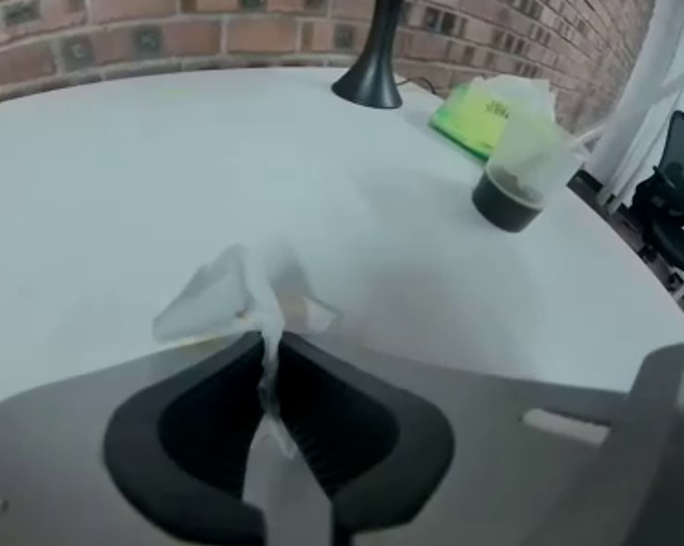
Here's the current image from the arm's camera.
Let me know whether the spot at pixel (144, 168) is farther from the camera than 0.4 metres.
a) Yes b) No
b
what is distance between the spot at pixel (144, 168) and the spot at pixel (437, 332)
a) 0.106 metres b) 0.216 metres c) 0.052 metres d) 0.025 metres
b
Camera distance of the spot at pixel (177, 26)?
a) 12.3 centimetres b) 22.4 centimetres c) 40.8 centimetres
b
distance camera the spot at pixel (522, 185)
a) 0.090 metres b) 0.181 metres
b
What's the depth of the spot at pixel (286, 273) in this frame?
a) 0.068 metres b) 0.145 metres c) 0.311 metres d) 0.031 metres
b
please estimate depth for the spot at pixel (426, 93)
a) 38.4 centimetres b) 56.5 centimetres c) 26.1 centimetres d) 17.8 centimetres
a
